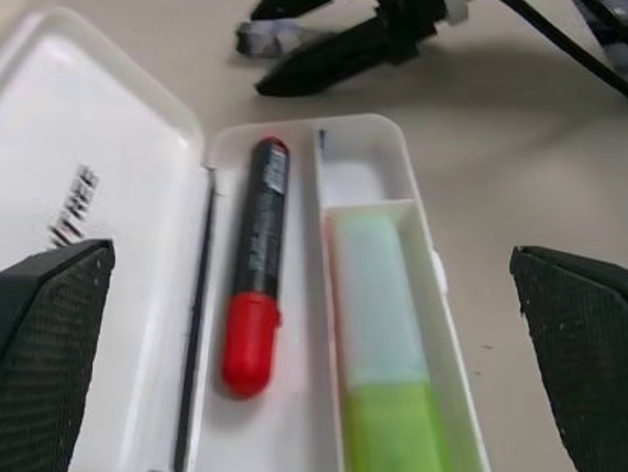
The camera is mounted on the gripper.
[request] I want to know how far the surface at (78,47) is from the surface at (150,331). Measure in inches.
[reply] About 5.0 inches.
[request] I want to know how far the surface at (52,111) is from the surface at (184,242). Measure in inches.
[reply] About 2.7 inches.
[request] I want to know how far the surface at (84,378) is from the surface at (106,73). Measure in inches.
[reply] About 7.8 inches.
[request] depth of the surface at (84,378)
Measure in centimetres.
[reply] About 8.7 centimetres.
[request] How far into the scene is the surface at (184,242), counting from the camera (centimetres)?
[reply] About 23.6 centimetres.
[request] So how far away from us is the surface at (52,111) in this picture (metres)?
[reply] About 0.212 metres.
